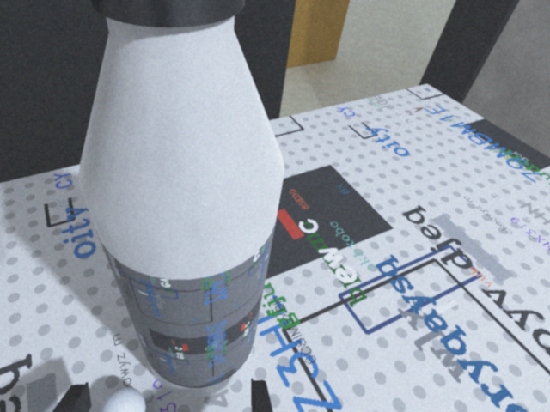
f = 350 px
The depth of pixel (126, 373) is 6.7 inches.
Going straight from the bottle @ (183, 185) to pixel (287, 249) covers 6.6 inches.
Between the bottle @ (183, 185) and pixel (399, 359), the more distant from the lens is pixel (399, 359).
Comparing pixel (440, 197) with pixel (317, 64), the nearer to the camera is pixel (440, 197).
